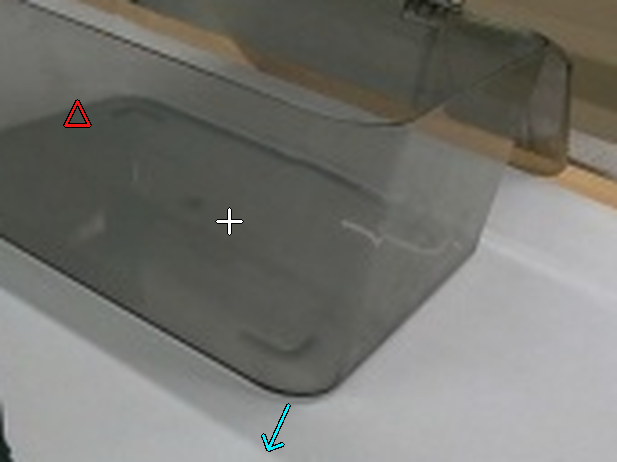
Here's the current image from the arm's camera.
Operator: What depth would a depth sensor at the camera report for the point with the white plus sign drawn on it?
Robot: around 23.9cm
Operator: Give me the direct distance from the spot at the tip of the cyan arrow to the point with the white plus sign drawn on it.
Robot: around 7.0cm
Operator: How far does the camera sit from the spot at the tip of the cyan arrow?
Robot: around 23.5cm
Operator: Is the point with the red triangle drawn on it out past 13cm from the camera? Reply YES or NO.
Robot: YES
